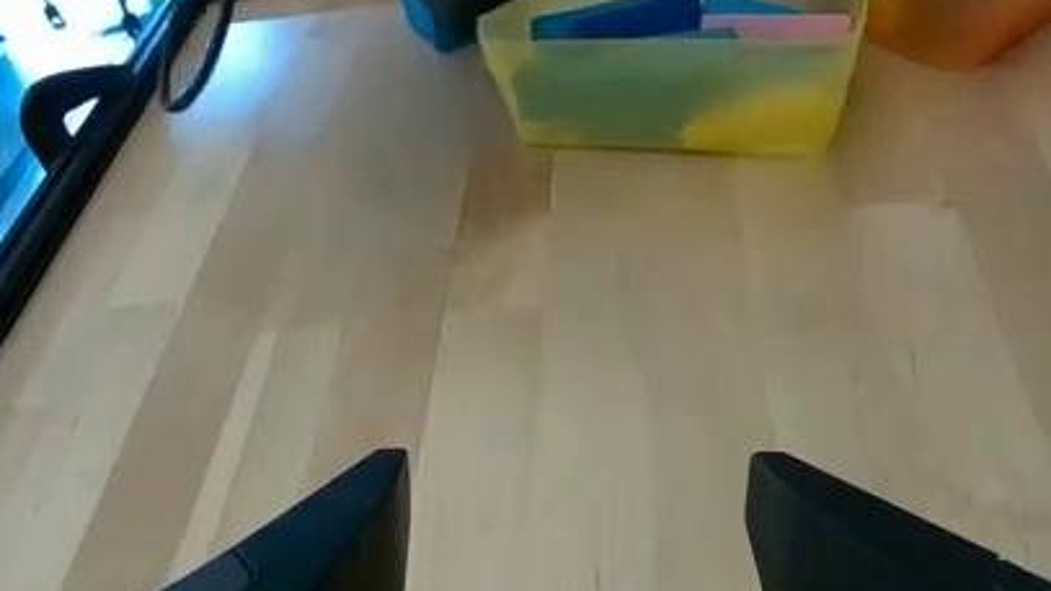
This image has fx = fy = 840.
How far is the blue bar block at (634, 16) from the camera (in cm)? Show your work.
Actual size ≈ 9.0 cm
Opposite edges: (532, 31), (701, 7)
Apparent size = √((701 − 532)² + (31 − 7)²) = 171 px
Depth = focal length × actual size ÷ apparent size = 840 × 9.0 ÷ 171 = 44.2 cm
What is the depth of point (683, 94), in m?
0.406
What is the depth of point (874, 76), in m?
0.450
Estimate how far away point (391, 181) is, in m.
0.466
